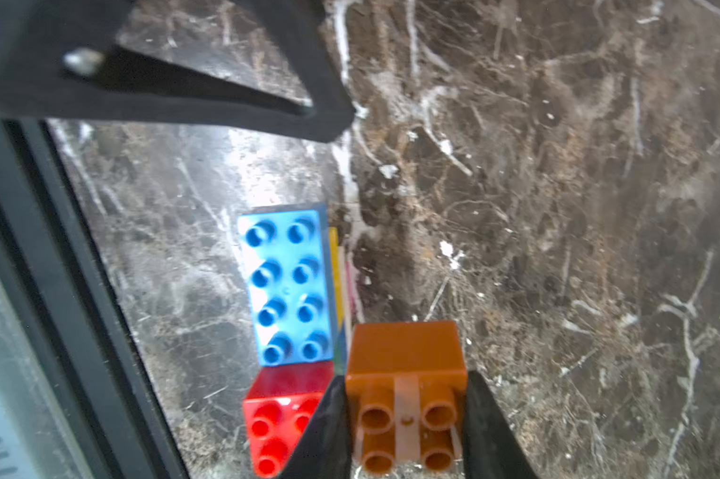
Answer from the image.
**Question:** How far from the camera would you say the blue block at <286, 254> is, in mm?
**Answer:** 131 mm

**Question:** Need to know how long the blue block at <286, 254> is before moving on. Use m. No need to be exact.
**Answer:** 0.06 m

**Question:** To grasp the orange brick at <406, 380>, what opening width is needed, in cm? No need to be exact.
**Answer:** 3 cm

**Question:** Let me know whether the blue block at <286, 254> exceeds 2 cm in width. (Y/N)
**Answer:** Y

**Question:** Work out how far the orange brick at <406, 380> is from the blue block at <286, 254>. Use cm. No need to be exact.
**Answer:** 7 cm

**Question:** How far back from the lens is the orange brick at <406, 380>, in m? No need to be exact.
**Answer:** 0.08 m

